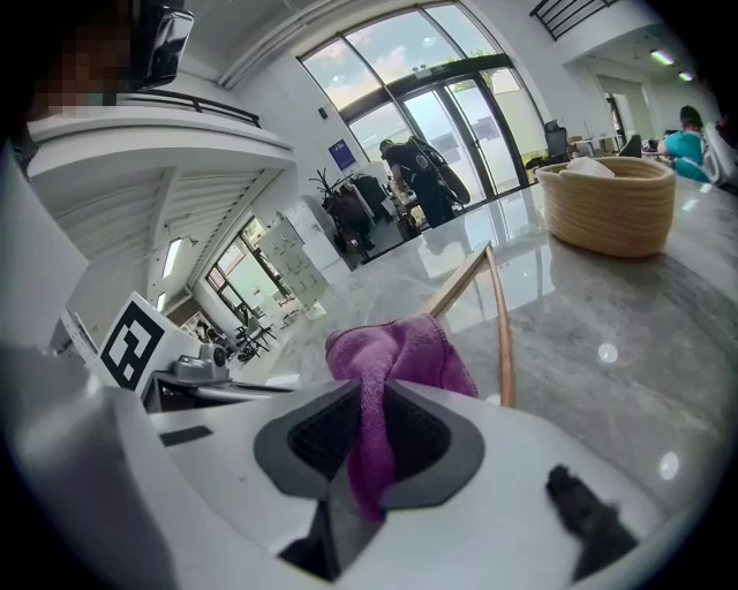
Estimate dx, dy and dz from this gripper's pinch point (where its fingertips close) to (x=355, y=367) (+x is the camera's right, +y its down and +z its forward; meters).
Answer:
(-0.005, -0.003, 0.008)

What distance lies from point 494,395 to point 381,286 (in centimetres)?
30.0

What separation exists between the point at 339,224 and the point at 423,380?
2.60m

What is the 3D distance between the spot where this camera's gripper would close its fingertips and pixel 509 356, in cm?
11.8

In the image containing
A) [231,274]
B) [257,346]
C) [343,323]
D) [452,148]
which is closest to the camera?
[343,323]

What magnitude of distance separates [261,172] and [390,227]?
105.54 inches

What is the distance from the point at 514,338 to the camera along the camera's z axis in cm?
12.9

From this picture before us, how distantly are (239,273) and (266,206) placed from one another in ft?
7.61

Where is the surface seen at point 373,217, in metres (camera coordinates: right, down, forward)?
(0.004, -1.236, 2.632)

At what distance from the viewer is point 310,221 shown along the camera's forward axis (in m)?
2.63

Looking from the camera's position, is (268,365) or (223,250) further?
(223,250)

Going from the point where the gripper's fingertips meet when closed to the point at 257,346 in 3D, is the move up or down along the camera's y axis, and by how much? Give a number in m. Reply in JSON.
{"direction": "down", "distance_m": 1.172}

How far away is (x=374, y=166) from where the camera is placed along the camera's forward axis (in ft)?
7.75

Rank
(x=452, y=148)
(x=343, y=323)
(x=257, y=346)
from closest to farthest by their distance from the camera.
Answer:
(x=343, y=323), (x=452, y=148), (x=257, y=346)

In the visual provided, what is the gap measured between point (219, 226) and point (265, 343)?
3.02m

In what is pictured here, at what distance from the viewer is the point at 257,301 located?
379.3cm

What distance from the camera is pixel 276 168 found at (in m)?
2.51

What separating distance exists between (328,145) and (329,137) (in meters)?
0.14

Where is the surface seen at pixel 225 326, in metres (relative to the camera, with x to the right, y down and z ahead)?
(-4.968, 1.081, 4.791)

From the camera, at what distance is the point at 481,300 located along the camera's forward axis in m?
0.19

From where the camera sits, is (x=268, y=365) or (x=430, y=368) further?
(x=268, y=365)

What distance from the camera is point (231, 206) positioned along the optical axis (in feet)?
9.37

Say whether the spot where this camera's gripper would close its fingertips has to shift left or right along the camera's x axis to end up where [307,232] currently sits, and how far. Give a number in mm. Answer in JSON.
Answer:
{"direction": "left", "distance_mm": 1089}

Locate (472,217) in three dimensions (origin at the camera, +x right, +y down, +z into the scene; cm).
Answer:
(29.7, -23.3, 45.5)

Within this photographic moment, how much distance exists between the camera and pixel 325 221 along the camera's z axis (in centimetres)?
283.6

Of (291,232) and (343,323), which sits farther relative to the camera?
(291,232)

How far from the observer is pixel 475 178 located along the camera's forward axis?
2593 mm
